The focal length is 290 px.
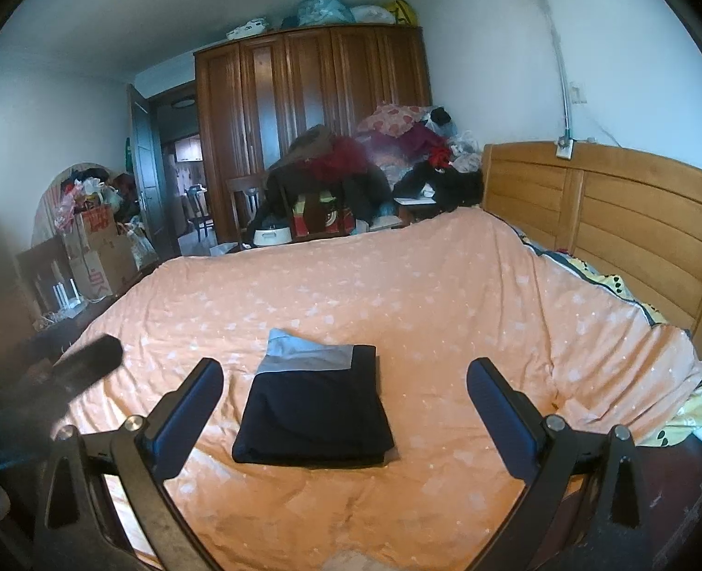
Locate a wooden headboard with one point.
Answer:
[624,211]

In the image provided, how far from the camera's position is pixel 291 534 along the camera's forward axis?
0.938 feet

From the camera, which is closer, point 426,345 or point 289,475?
point 289,475

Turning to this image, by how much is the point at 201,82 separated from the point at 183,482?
264.5 centimetres

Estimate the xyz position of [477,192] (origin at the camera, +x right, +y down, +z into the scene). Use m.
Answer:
(0.727, -0.532, 1.473)

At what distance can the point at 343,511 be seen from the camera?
1.062 feet

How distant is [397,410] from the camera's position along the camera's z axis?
1.625 feet

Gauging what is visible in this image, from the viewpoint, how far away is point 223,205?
2169 millimetres

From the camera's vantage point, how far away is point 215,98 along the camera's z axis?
1.806m

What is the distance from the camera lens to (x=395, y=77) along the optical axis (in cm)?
185.9

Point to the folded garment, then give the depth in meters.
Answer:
[313, 420], 0.478 meters

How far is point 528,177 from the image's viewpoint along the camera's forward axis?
110.0cm

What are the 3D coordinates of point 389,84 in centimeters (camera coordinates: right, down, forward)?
(31.5, -160.8, 188.4)

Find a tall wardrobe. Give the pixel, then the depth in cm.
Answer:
[310,96], 189.1 cm

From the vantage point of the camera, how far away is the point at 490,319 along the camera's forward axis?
68.3cm

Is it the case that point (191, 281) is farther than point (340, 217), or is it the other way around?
point (340, 217)

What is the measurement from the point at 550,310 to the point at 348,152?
4.977 ft

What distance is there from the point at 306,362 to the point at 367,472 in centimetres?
29.8

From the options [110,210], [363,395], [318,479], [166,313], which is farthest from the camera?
[110,210]

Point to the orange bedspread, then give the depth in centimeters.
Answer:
(439, 313), 75.8 centimeters

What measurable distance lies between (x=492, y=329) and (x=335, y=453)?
47.8 cm
